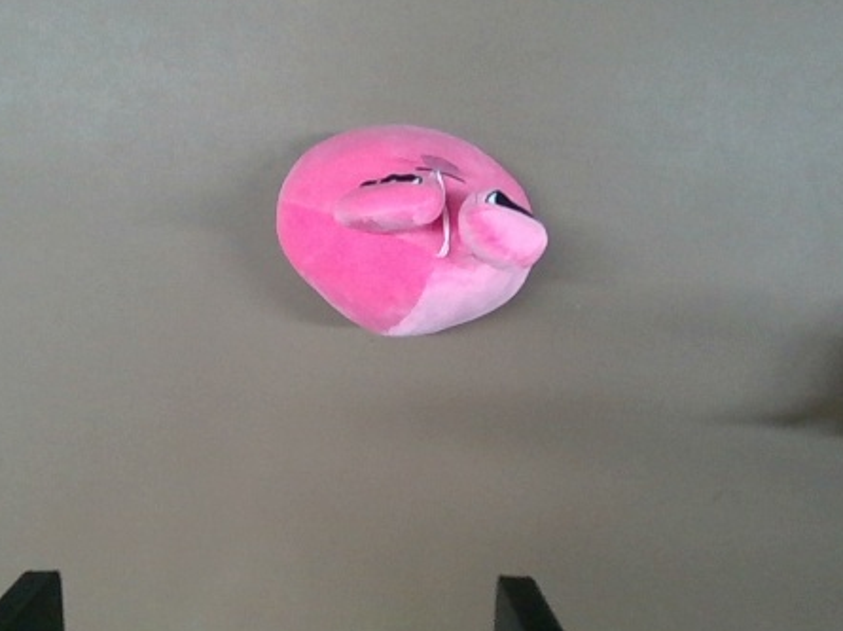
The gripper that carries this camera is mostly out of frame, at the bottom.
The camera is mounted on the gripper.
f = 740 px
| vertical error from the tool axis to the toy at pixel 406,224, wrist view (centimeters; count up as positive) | +10.9 |
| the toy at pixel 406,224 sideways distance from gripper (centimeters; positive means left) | -5.7 |
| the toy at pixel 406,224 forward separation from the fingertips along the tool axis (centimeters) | 27.1 |
